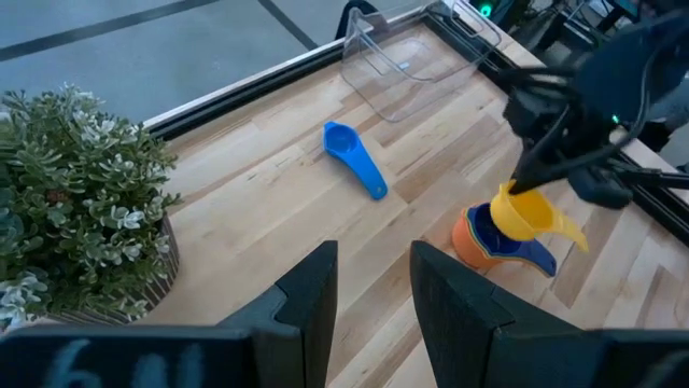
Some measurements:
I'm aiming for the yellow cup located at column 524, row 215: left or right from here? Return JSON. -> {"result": "right"}
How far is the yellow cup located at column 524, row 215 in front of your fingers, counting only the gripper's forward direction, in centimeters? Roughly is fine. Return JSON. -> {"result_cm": 30}
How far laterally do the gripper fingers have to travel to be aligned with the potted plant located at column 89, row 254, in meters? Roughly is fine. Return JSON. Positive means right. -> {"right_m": -0.17}
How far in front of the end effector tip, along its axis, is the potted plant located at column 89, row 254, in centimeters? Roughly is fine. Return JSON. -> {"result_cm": 9}
